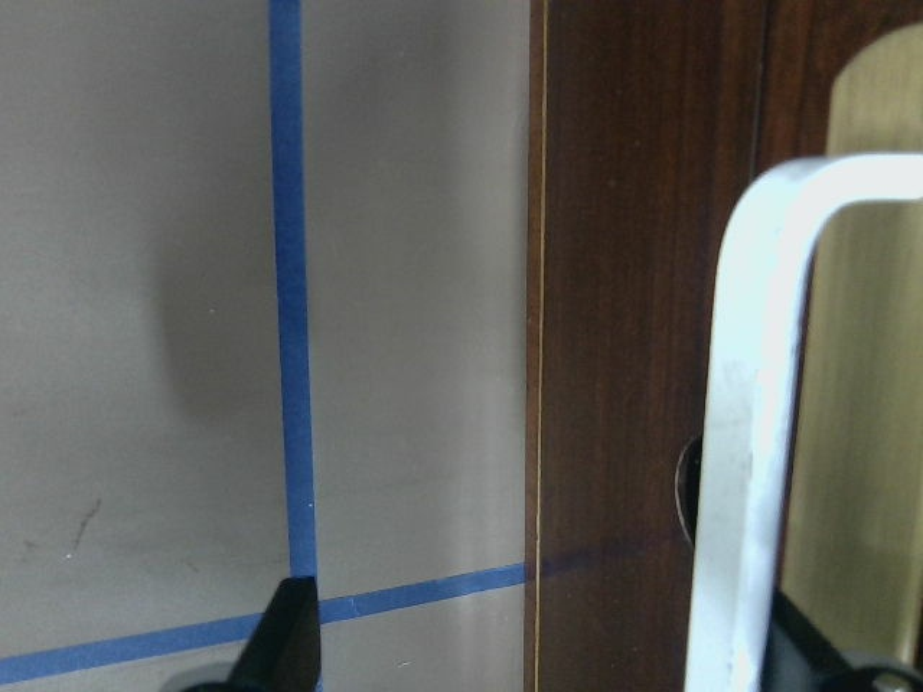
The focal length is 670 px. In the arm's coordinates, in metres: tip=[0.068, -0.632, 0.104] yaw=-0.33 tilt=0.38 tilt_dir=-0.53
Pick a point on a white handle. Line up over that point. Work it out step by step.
White handle: pixel (776, 224)
Spot straight below the gripper: (395, 449)
Error right in the image ~ 0.023 m
Error up in the image ~ 0.085 m
Image right, in the arm's axes = (cos(yaw), sin(yaw)) = (cos(-0.33), sin(-0.33)) = (0.946, -0.324)
Image up, in the arm's axes = (-sin(yaw), cos(yaw)) = (0.324, 0.946)
Move = error right * image right + error up * image up = 0.023 * (0.946, -0.324) + 0.085 * (0.324, 0.946) = (0.049, 0.073) m
Goal = tip + move = (0.068, -0.632) + (0.049, 0.073) = (0.117, -0.559) m
Distance to move = sqrt(0.049**2 + 0.073**2) = 0.088 m
Already lined up (within 0.02 m)? 0.088 >= 0.02, so no
